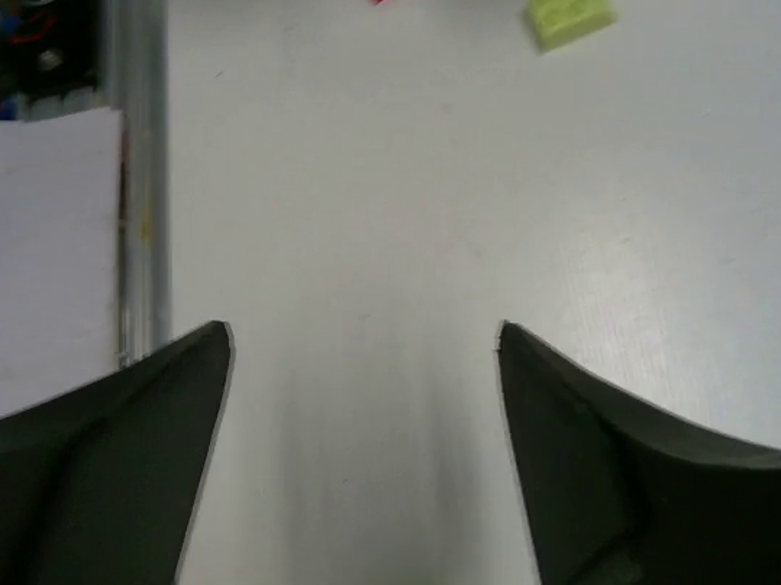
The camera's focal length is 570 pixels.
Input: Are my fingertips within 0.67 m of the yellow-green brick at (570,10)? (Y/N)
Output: Y.
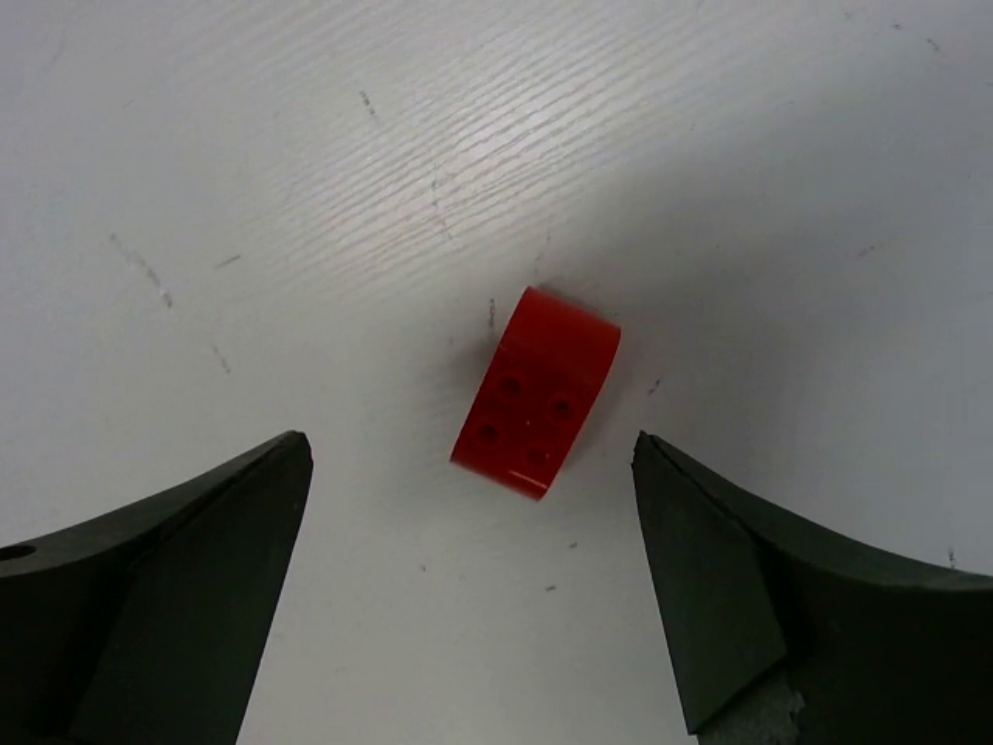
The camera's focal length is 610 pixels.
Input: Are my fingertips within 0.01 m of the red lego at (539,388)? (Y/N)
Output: N.
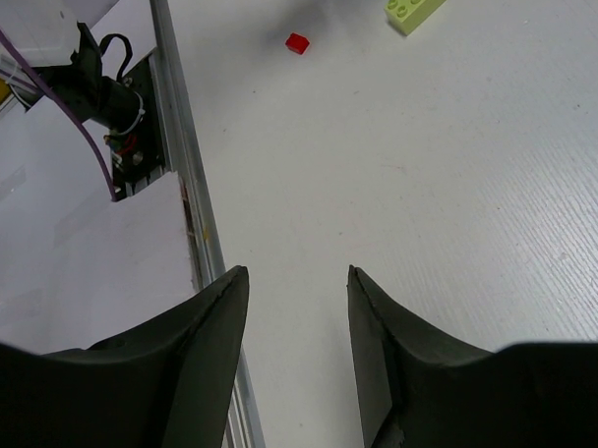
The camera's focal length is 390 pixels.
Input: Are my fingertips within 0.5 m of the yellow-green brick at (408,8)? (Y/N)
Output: Y.
